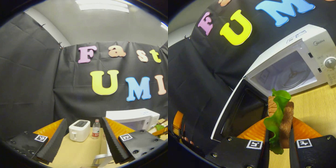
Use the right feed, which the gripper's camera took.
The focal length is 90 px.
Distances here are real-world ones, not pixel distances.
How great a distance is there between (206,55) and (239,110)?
0.962 meters

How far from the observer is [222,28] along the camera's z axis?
24.98 inches

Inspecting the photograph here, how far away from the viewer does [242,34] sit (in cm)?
60.0

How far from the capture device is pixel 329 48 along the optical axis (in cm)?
15.2

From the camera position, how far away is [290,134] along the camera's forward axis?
3.12 inches

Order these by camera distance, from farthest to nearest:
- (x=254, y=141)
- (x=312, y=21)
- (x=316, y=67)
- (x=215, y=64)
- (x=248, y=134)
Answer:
(x=215, y=64)
(x=312, y=21)
(x=316, y=67)
(x=248, y=134)
(x=254, y=141)

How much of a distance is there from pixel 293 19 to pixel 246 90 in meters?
0.569

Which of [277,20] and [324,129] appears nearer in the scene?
[324,129]

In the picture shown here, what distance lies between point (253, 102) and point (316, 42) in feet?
1.129

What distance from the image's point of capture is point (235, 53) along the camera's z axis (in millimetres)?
759

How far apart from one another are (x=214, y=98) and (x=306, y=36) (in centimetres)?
137.7

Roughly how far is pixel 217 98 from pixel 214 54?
702mm

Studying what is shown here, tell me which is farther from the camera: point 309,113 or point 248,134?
point 309,113

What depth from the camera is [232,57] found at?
2.654 ft

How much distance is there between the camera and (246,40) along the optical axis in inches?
24.86

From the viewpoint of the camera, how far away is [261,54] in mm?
596

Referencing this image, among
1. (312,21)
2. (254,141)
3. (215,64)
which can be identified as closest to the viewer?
(254,141)

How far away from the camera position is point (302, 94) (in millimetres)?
342

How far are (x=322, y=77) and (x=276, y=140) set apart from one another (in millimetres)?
309

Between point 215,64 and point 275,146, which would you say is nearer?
point 275,146

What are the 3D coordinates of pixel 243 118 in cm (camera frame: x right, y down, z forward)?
(-3.7, 14.2, 30.0)

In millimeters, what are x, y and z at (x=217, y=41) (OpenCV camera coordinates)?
(-385, -466, 747)

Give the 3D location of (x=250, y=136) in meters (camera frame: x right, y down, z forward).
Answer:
(-0.007, 0.069, 0.088)
